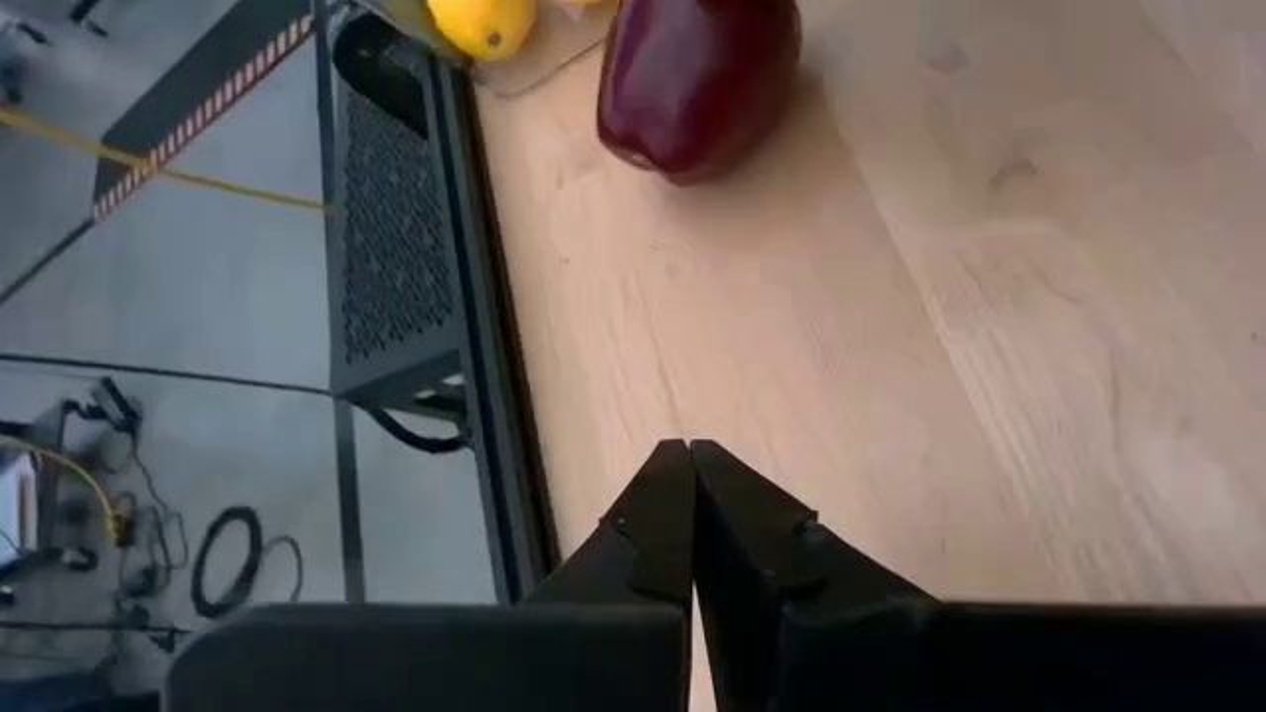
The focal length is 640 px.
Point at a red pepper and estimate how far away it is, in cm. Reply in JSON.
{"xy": [701, 60], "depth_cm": 21.3}
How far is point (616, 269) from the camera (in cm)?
27.5
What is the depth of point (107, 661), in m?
1.867
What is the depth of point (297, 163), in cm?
199.2
